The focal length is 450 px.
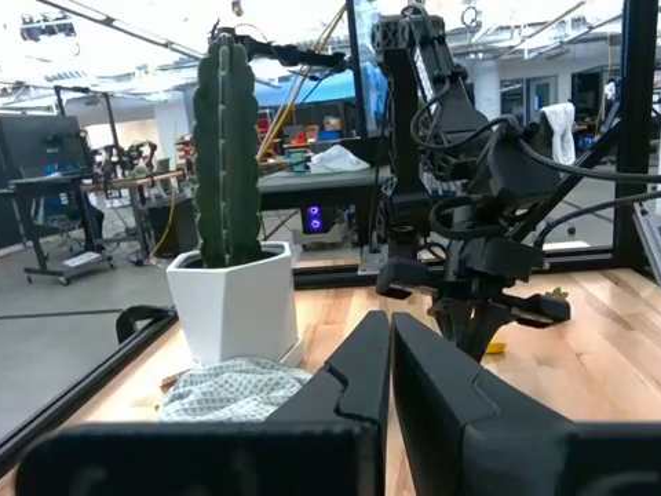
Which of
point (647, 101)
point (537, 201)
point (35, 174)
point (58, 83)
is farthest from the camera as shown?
point (58, 83)

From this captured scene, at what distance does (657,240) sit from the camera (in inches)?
25.25

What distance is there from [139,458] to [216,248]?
1.464 feet

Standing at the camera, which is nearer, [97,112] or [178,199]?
[178,199]

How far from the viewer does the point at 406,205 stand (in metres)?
0.714

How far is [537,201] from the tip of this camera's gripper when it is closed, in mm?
313

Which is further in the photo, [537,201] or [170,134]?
[170,134]

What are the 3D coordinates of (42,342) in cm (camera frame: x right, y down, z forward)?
(-158.0, 51.8, 248.1)

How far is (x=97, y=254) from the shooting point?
3.631 m

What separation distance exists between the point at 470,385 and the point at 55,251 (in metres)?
4.544

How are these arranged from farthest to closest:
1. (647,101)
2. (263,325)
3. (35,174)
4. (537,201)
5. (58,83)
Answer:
(58,83) > (35,174) > (647,101) > (263,325) > (537,201)

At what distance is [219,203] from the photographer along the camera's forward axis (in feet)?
1.492

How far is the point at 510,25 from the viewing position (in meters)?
3.932

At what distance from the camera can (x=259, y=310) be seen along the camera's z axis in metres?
0.468

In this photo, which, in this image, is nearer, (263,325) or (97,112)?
(263,325)

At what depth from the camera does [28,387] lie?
2020 millimetres

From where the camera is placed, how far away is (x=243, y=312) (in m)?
0.457

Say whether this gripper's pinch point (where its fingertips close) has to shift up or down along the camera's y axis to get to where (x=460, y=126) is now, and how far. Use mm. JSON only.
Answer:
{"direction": "up", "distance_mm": 147}

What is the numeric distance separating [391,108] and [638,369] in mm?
459

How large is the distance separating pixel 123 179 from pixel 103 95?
4.600 feet

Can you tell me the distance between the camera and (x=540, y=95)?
4.102 m

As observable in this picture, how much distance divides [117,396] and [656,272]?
728 millimetres

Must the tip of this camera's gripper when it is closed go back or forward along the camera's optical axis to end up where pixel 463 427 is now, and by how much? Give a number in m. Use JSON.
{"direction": "back", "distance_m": 0.053}

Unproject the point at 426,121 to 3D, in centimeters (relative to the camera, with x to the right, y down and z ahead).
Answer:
(10.8, -14.2, 50.0)

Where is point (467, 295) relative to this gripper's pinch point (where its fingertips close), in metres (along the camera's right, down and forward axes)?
(0.114, 0.025, 0.306)

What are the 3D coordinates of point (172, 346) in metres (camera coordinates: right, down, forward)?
(-0.207, 0.130, 0.593)

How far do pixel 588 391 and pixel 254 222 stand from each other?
1.209 feet
